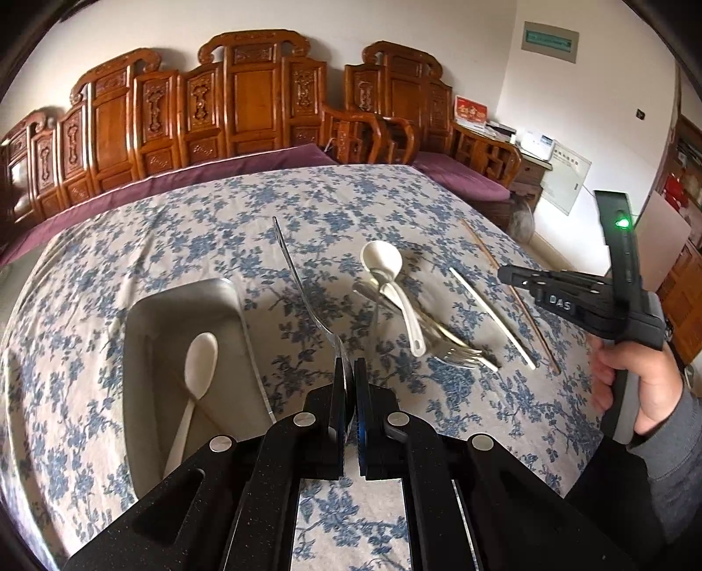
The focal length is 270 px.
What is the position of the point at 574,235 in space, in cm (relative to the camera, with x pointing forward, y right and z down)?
(128.2, 147.0, -41.9)

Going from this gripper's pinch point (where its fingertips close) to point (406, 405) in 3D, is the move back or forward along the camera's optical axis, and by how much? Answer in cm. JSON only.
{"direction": "forward", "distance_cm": 10.7}

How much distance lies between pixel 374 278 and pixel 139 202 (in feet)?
1.910

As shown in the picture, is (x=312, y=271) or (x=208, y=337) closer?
(x=208, y=337)

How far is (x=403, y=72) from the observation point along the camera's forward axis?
3.516 ft

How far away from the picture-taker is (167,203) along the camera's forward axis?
0.461 metres

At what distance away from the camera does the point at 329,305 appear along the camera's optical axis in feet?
1.032

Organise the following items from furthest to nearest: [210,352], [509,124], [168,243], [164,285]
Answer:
1. [509,124]
2. [168,243]
3. [164,285]
4. [210,352]

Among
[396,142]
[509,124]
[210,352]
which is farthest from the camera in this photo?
[509,124]

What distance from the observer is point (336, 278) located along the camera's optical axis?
1.141ft

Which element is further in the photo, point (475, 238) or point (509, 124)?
point (509, 124)

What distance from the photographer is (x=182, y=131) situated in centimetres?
85.1

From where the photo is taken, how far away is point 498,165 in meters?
1.151

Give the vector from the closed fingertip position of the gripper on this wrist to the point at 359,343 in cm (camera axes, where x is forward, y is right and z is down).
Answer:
(15.2, 1.0, 1.2)

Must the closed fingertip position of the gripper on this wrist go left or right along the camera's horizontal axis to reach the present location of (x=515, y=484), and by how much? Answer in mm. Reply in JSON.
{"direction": "right", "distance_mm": 44}

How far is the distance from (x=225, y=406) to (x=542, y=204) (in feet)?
6.683

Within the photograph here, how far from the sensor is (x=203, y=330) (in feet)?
0.862

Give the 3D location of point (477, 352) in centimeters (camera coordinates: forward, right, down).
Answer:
(26.4, 13.7, 5.7)

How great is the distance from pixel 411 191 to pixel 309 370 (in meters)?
0.509

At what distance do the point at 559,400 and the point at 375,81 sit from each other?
1.514m

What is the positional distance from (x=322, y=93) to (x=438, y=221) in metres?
1.022

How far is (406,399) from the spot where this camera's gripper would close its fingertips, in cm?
13.7

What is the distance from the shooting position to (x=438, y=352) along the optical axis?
0.904ft

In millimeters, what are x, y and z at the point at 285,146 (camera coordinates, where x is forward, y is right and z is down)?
(1109, -309, -721)

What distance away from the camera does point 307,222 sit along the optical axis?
1.433 ft

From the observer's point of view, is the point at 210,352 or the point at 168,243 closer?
the point at 210,352

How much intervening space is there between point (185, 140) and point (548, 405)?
4.697ft
